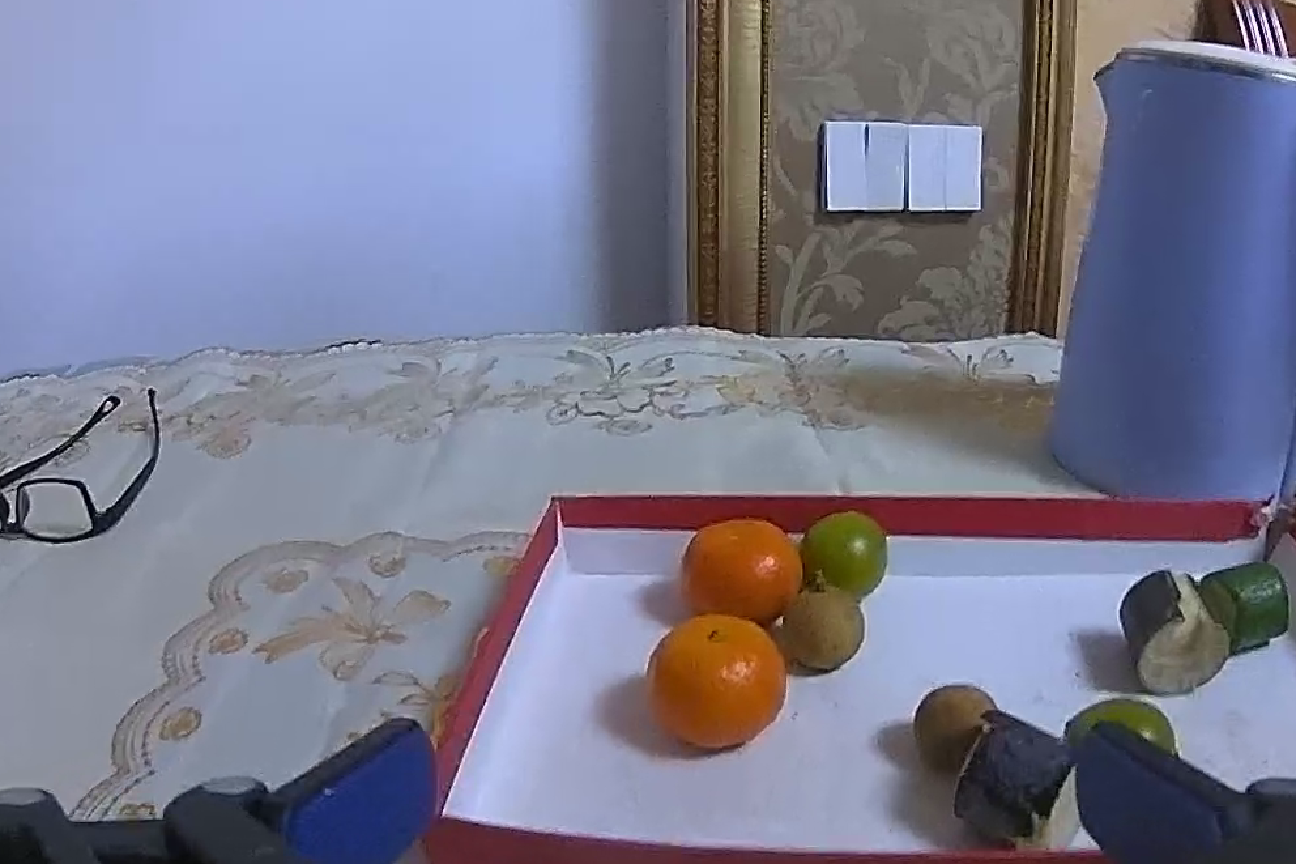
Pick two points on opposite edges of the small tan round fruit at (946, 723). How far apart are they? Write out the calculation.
Physical span ≈ 2.7 cm
Edges: (925, 762), (968, 685)
Span in the image = √((968 - 925)² + (762 - 685)²) = 88 px
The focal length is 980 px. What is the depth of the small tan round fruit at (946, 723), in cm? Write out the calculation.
Distance = focal length · physical span / span in the image = 980 · 2.7 / 88 = 30.1 cm
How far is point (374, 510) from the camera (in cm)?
44.7
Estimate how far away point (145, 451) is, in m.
0.50
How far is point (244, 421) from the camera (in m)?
0.54
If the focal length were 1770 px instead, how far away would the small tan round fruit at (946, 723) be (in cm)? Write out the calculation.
Distance = focal length · physical span / span in the image = 1770 · 2.7 / 88 = 54.3 cm
